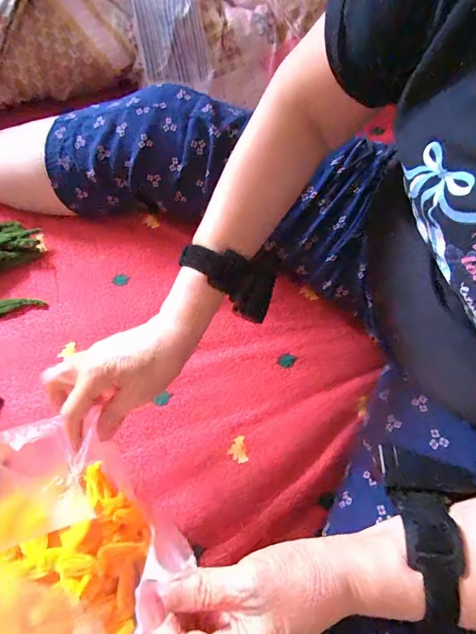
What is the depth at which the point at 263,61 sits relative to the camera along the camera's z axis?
0.51 meters

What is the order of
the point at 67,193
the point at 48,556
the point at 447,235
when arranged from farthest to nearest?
the point at 67,193, the point at 48,556, the point at 447,235

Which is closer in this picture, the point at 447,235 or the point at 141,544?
the point at 447,235

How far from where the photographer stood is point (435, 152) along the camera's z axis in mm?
225

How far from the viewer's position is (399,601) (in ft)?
0.84

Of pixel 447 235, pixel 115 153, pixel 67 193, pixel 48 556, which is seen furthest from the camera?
pixel 67 193

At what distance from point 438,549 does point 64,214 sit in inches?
20.55

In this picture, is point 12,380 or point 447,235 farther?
point 12,380

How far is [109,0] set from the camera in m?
0.48

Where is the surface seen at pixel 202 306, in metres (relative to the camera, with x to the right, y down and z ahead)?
(-0.031, -0.011, 0.328)

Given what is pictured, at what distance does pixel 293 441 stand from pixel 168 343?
0.20 m

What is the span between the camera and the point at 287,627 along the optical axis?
242mm

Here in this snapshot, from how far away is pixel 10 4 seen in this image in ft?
1.44

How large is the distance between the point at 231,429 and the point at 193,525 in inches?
3.89

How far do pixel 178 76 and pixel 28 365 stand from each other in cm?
44.1

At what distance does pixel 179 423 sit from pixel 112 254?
0.756 feet

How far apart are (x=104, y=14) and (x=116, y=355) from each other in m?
0.49

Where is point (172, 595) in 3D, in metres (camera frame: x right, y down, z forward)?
(-0.041, 0.174, 0.253)

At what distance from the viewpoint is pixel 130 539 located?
36.0cm

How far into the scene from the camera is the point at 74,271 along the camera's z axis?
19.22 inches

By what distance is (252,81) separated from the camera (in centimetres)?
51.2

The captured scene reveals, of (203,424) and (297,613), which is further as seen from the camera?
(203,424)

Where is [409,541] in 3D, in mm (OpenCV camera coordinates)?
(120, 155, 274)
